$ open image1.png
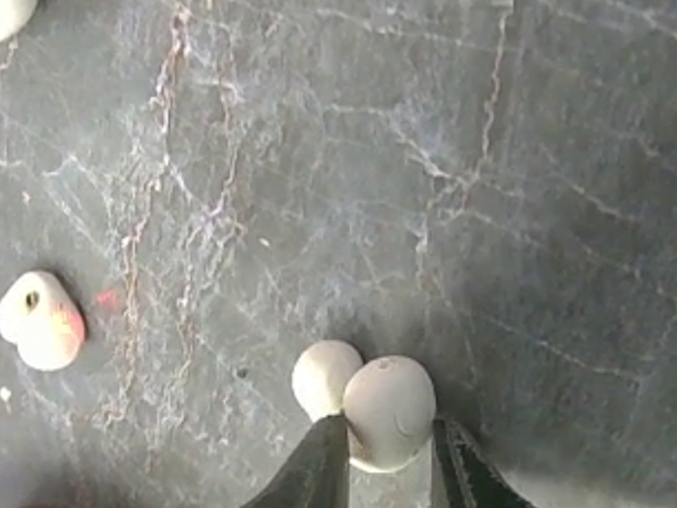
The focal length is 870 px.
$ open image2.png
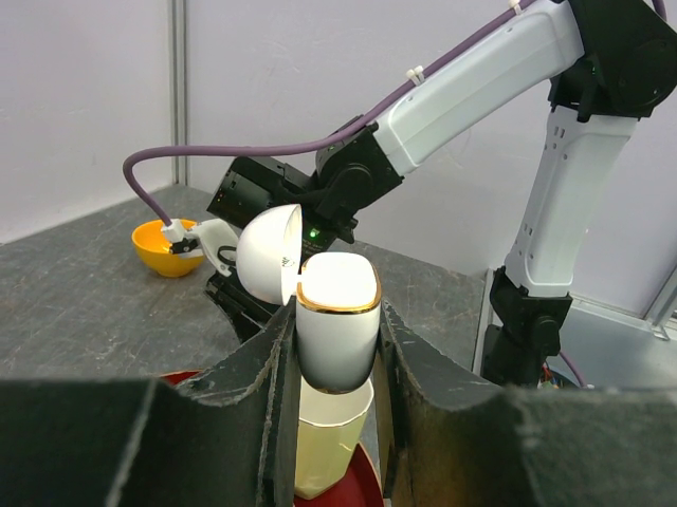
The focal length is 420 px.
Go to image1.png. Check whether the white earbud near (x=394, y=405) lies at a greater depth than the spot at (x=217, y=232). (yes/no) no
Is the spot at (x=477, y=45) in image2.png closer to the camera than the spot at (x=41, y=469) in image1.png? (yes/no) no
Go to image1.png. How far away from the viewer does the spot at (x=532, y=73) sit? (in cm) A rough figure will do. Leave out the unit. 11
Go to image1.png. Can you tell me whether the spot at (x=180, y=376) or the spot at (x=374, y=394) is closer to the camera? spot at (x=374, y=394)
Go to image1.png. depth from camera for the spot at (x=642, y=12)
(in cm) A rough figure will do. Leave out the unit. 10
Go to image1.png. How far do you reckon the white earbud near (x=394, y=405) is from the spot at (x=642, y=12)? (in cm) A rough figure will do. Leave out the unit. 8
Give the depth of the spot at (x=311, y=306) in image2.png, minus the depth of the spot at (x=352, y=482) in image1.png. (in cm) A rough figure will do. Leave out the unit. -7
